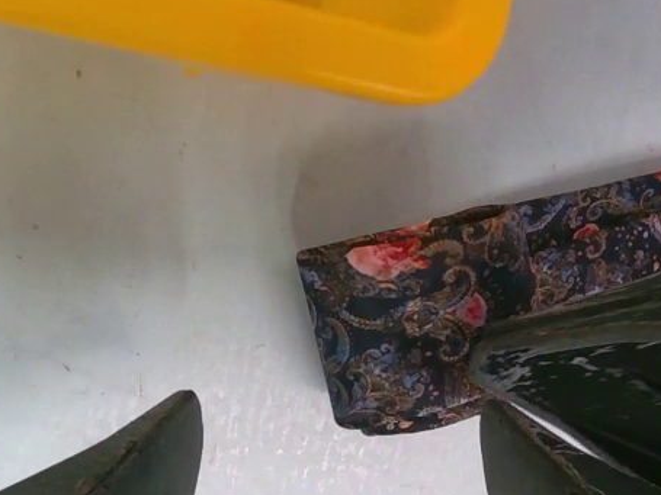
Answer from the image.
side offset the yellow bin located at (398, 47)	right 1.2 centimeters
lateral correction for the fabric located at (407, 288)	right
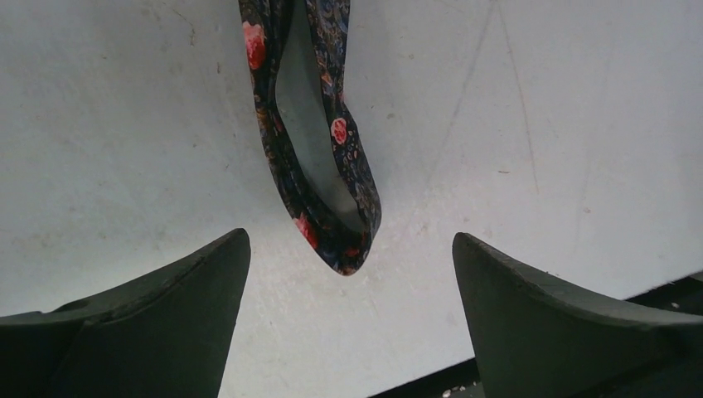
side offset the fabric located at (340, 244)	left 0.5 centimeters
